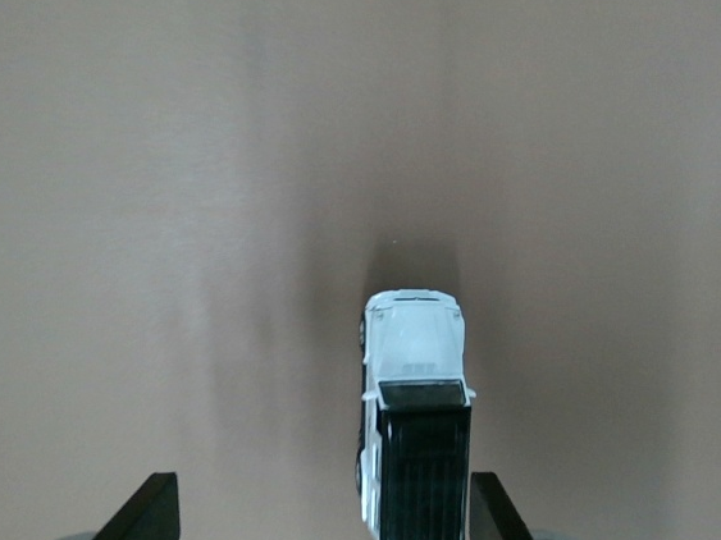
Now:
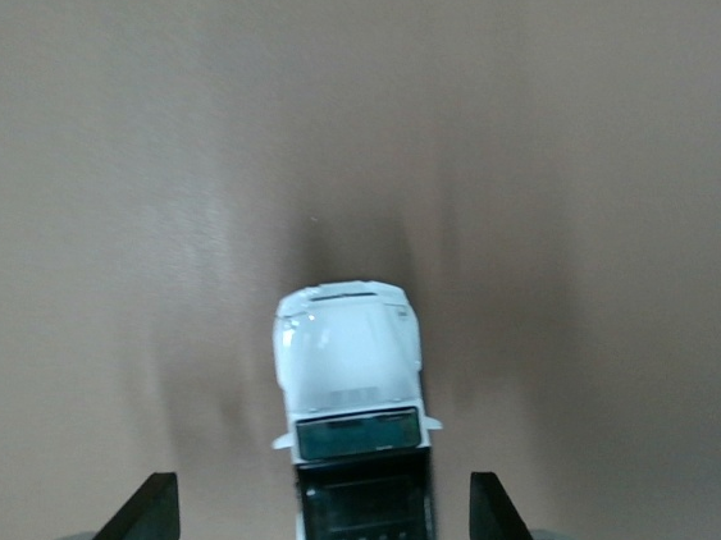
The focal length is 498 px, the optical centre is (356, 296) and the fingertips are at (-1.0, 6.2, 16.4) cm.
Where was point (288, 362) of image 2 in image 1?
[375, 341]
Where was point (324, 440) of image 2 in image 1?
[399, 396]
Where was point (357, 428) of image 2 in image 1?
[421, 390]
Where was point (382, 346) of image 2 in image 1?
[441, 336]
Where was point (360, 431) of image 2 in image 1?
[423, 393]
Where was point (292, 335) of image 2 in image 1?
[379, 323]
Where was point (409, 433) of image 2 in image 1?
[456, 396]
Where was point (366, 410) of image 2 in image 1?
[427, 378]
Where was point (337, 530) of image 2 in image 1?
[404, 456]
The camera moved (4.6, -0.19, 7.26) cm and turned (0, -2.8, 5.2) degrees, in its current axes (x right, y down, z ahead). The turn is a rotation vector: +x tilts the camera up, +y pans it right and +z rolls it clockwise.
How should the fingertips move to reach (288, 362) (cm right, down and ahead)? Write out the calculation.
Match in image 1: (375, 341)
Lens distortion: small
Corrected for the turn = (375, 341) rotated by (0, 2.8, -5.2) degrees = (403, 338)
Disparity in x = 403 - 288 = 115 px
Pixels from centre = 403 - 356 = 47 px
Depth = (focal length * move right - pixels from centre * move ahead) / disparity = (498 * 4.6 - 47 * 7.26) / 115 = (2290.8 - 341.22) / 115 = 1949.58 / 115 = 17.0 cm
Right of the camera = (x - centre x) * depth / focal length = (288 - 356) * 17.0 / 498 = -2.3 cm
Down from the camera = (y - centre y) * depth / focal length = (362 - 296) * 17.0 / 498 = 2.3 cm
From the fingertips = (right, down, depth) - fingertips = (-2.3, 2.3, 17.0) - (-1.0, 6.2, 16.4) = (-1.3, -3.9, 0.6) cm
If I closed now, would that point be between the fingertips? no
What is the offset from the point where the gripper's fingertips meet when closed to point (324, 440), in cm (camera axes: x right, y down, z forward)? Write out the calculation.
Match in image 1: (399, 396)
Lens distortion: small
Corrected for the turn = (399, 396) rotated by (0, 2.8, -5.2) degrees = (433, 391)
Disparity in x = 433 - 324 = 109 px
Pixels from centre = 433 - 356 = 77 px
Depth = (focal length * move right - pixels from centre * move ahead) / disparity = (498 * 4.6 - 77 * 7.26) / 109 = (2290.8 - 559.02) / 109 = 1731.78 / 109 = 15.9 cm
Right of the camera = (x - centre x) * depth / focal length = (324 - 356) * 15.9 / 498 = -1.0 cm
Down from the camera = (y - centre y) * depth / focal length = (440 - 296) * 15.9 / 498 = 4.6 cm
From the fingertips = (right, down, depth) - fingertips = (-1.0, 4.6, 15.9) - (-1.0, 6.2, 16.4) = (0.0, -1.6, -0.5) cm
If I closed now, would that point be between the fingertips? maybe
